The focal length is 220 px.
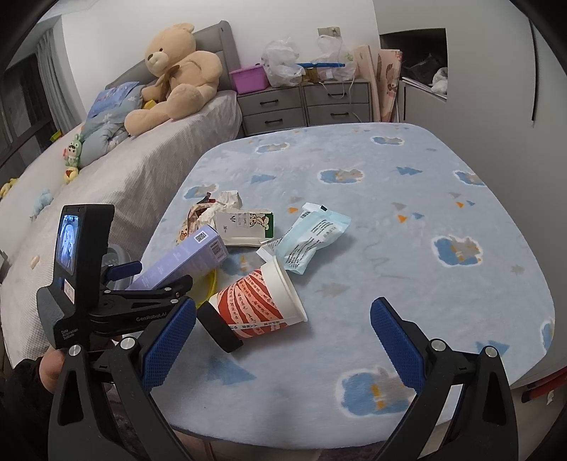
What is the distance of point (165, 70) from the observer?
3.414 feet

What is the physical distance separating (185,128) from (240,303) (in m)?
0.919

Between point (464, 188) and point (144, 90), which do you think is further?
point (144, 90)

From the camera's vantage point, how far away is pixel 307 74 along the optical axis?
121.6 centimetres

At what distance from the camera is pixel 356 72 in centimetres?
113.9

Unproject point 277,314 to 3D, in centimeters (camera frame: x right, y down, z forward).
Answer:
(-0.6, 6.6, 18.0)

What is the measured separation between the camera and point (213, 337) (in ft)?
0.581

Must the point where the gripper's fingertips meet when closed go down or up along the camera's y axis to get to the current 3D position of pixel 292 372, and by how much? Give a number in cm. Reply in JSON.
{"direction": "down", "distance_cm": 9.6}

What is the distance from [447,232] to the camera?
253mm

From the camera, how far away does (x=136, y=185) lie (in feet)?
1.842

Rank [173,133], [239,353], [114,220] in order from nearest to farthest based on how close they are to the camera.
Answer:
[239,353] → [114,220] → [173,133]

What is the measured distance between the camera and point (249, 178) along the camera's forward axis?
437mm

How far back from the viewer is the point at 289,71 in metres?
1.065

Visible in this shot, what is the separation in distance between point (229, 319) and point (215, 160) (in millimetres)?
478

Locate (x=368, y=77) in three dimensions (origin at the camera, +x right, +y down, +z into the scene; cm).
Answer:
(57.1, -108.0, 109.1)

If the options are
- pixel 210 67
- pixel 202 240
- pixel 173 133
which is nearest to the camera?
pixel 202 240

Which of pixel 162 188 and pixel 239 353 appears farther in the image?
pixel 162 188

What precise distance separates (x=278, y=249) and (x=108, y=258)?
0.406 metres

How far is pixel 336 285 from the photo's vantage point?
0.242m

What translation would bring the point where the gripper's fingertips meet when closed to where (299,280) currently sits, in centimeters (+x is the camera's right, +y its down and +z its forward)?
(1.7, 1.5, 12.7)

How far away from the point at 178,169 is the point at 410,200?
2.646 feet

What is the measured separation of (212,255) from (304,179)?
23.6 centimetres

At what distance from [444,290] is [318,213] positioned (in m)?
0.188

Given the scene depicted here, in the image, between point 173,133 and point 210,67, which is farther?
point 210,67

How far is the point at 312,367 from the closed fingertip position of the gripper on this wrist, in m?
0.109

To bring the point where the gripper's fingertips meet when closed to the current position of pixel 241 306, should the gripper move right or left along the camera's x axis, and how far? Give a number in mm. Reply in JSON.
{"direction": "left", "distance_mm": 39}

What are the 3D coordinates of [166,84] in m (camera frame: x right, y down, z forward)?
(-0.813, -1.060, 1.064)
